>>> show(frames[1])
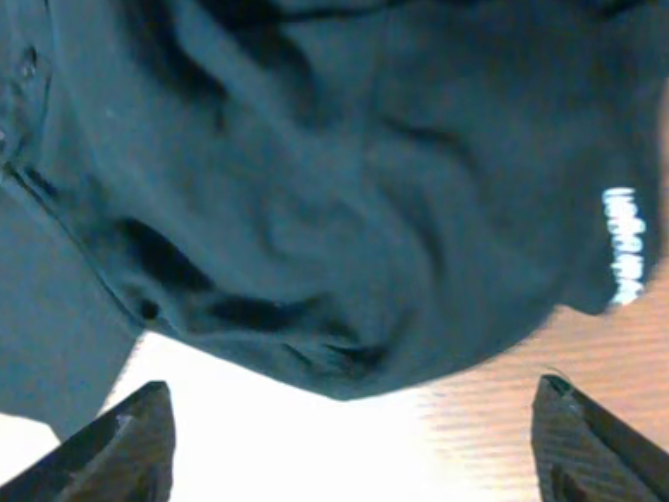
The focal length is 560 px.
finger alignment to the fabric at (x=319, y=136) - Left: 12 mm, up: 12 mm.
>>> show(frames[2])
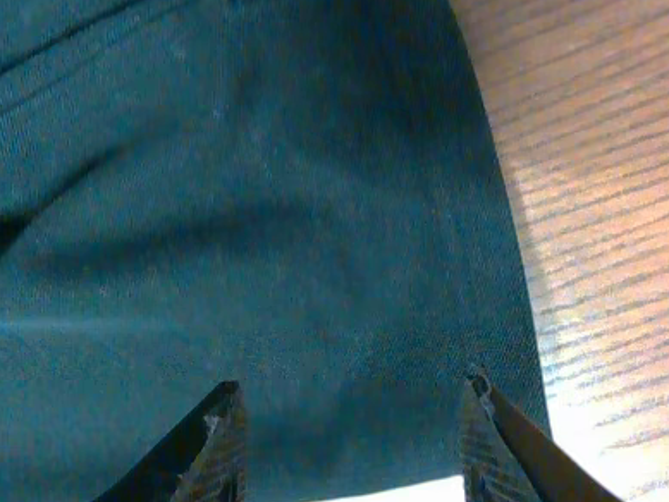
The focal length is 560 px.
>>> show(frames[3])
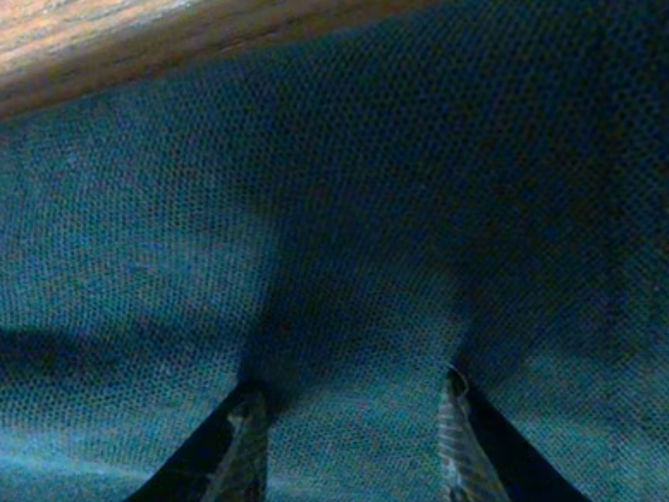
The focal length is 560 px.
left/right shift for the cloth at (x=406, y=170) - Right: 8 mm.
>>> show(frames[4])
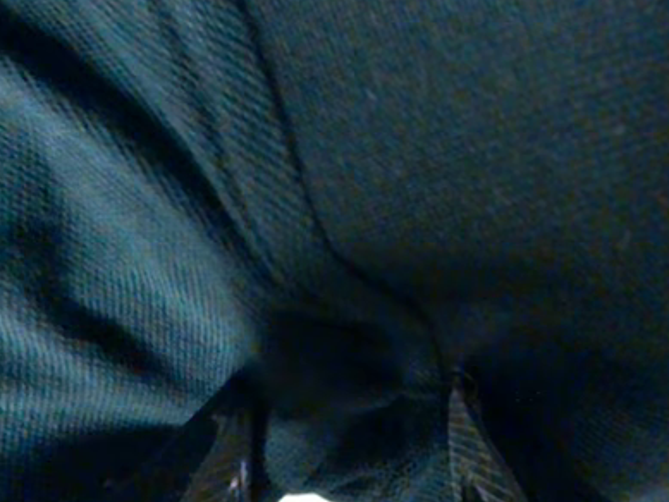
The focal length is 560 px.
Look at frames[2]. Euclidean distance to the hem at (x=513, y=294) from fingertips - 78 mm.
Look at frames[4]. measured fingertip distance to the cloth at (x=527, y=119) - 57 mm.
